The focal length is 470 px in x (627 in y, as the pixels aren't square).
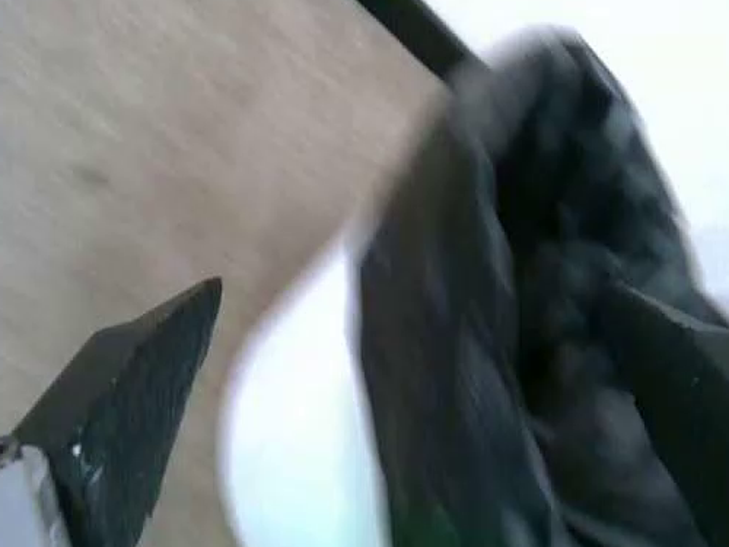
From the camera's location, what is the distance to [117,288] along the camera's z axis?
0.366 meters

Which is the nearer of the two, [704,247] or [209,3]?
[209,3]

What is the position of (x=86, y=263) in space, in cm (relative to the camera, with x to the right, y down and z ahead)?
(-21.0, -0.6, 35.9)

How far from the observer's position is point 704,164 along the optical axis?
0.664 meters

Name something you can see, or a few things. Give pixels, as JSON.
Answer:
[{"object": "bin", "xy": [298, 482]}]

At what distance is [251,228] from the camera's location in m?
0.444

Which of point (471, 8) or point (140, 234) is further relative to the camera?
point (471, 8)

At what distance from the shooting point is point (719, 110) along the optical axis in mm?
599

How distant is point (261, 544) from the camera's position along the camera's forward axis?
37.1cm

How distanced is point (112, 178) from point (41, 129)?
0.054 metres

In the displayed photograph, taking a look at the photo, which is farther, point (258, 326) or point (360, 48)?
point (360, 48)

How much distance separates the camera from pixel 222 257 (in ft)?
1.381

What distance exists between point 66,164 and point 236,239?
13.7 centimetres

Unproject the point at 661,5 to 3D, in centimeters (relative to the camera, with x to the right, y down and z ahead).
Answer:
(33.4, -22.6, 52.4)

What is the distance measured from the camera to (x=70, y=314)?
345 millimetres

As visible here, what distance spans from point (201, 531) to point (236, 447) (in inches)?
2.10

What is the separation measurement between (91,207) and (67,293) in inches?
2.15

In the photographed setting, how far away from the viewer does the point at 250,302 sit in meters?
0.425
